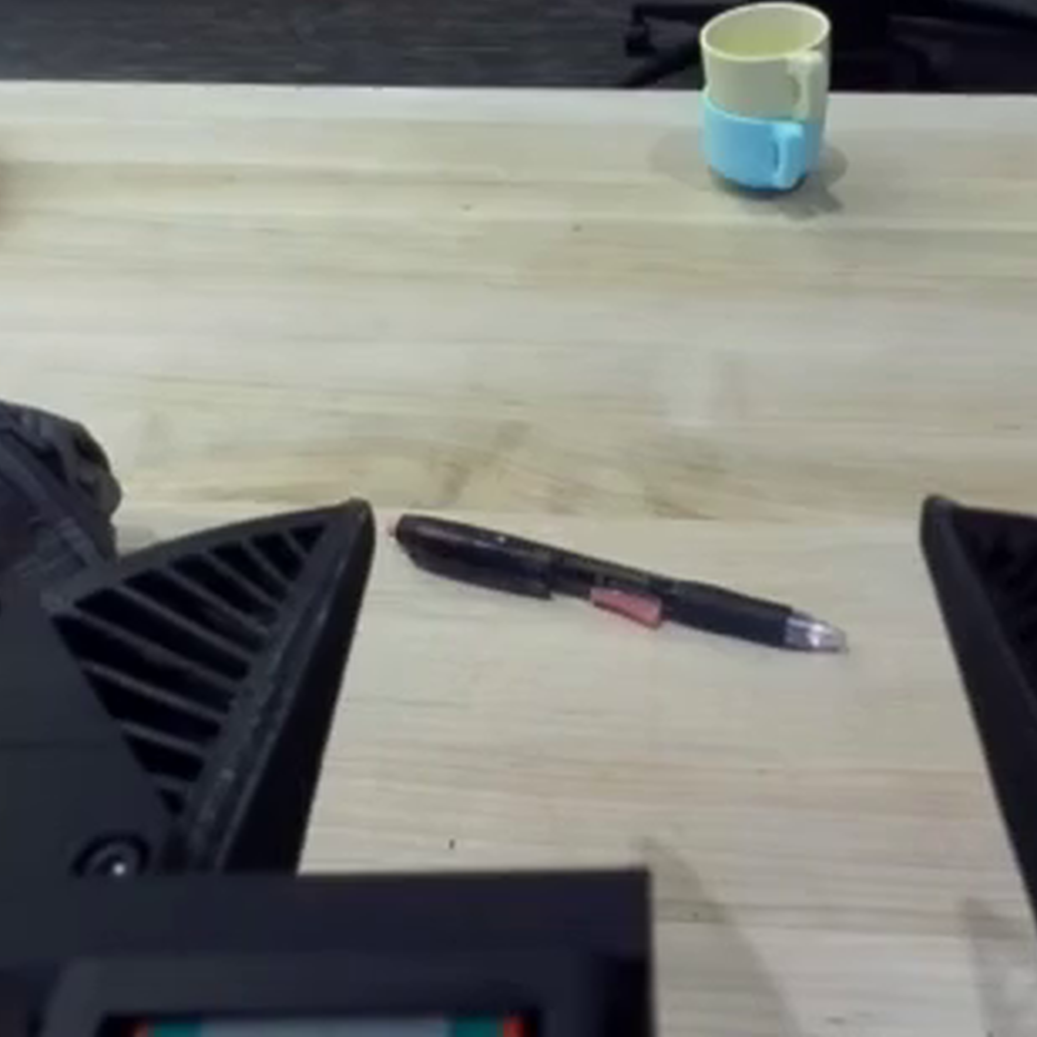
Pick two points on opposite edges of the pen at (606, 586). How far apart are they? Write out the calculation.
Actual span: about 14.2 cm
Edges: (395, 536), (842, 643)
Span in pixels = sqrt((842 - 395)^2 + (643 - 536)^2) = 460 px
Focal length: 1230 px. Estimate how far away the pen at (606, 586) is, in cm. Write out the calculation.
Depth = focal length * actual span / span in pixels = 1230 * 14.2 / 460 = 38.0 cm
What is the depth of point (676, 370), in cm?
46.2
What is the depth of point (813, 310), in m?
0.491
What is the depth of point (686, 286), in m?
0.504
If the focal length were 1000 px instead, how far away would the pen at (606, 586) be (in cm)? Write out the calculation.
Depth = focal length * actual span / span in pixels = 1000 * 14.2 / 460 = 30.9 cm
